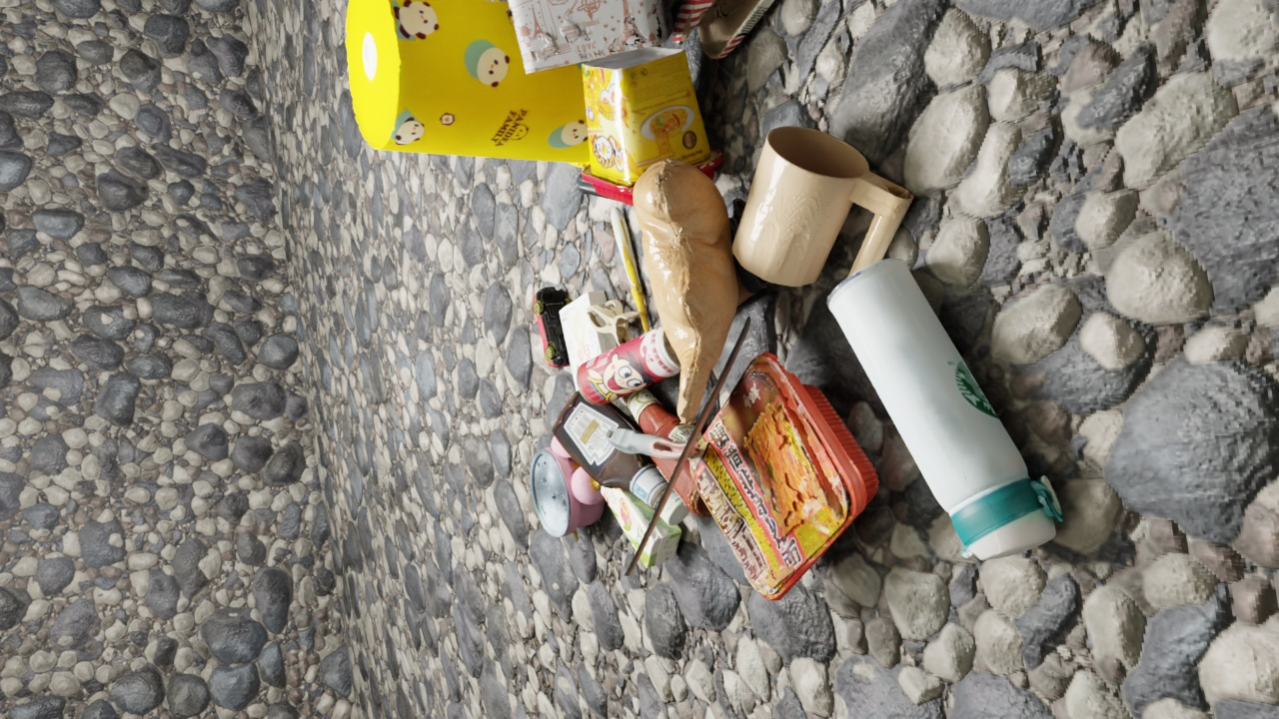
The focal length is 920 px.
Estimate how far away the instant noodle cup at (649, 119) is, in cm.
86.8
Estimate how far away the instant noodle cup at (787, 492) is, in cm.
80.0
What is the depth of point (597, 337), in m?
1.115
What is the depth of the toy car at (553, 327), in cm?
118.0
